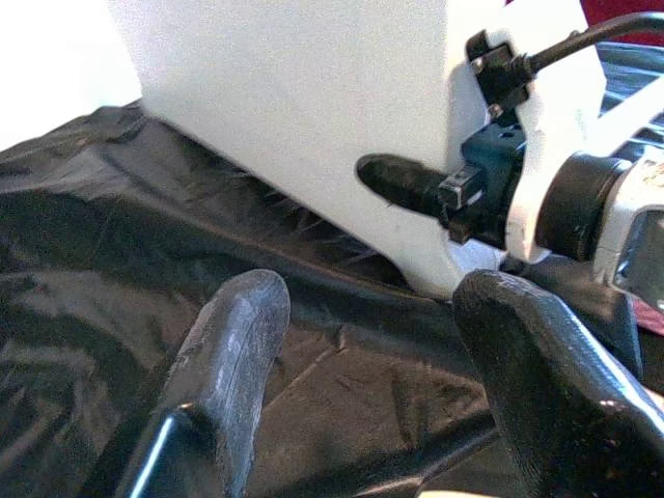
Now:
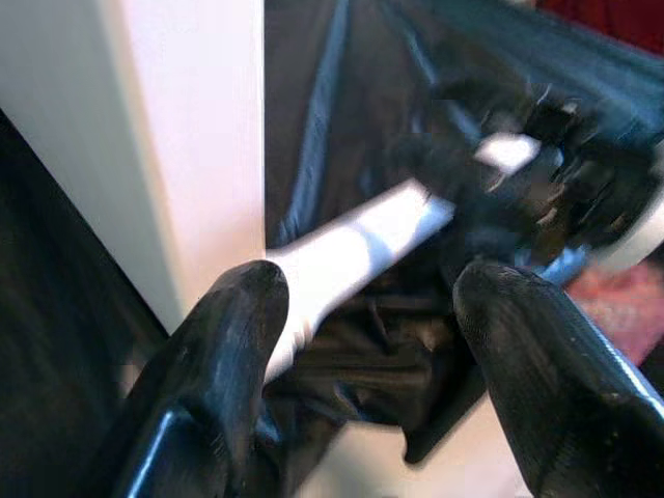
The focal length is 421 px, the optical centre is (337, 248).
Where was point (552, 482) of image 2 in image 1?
on the gripper
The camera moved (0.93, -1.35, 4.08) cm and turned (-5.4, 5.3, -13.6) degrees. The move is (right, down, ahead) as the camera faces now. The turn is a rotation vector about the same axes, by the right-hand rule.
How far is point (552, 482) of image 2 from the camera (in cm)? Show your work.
In image 1: it moves with the camera, so can't triangulate
Depth ~ 6.5 cm
